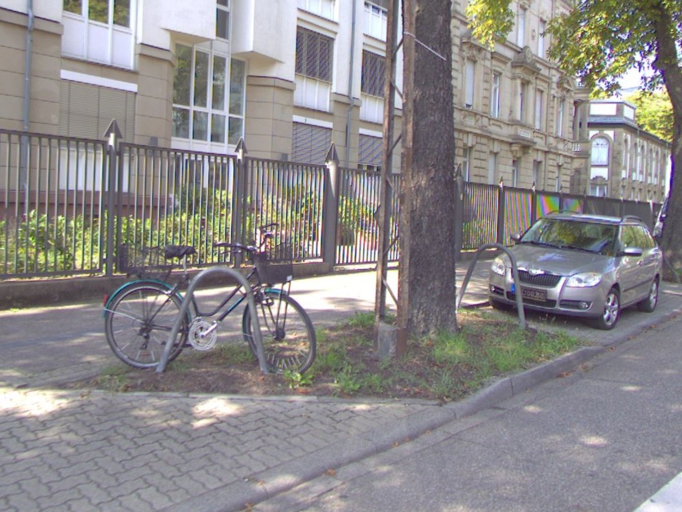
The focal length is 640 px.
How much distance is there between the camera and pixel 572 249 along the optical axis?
9698 mm

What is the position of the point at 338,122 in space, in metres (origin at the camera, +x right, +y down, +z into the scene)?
(-0.12, -4.41, 22.02)

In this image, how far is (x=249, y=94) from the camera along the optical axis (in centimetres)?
1907

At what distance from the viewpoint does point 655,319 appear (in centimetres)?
1044

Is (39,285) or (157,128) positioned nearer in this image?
(39,285)

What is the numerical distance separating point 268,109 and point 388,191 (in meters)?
14.1

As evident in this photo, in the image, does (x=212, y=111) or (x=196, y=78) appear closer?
(x=212, y=111)

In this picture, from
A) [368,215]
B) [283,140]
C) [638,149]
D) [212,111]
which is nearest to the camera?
[368,215]

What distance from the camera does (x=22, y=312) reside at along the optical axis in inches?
267

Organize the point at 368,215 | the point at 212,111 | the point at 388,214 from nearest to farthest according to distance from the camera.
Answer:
1. the point at 388,214
2. the point at 368,215
3. the point at 212,111

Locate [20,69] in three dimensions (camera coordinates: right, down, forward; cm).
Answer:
(-676, -379, 1257)

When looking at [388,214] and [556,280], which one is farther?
[556,280]

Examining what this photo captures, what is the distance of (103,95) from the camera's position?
14422 millimetres

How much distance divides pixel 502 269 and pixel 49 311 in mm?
6225

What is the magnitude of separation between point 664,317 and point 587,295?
1897 millimetres

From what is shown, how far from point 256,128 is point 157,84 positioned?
4.16 metres

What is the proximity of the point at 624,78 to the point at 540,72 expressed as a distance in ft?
72.6

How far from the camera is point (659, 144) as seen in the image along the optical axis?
60842 mm

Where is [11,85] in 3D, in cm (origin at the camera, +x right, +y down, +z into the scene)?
(-689, -342, 1246)

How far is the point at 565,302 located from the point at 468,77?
71.6ft

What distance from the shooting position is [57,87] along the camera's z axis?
43.7ft

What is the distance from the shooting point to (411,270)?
5.89 metres

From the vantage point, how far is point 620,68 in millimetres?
15646
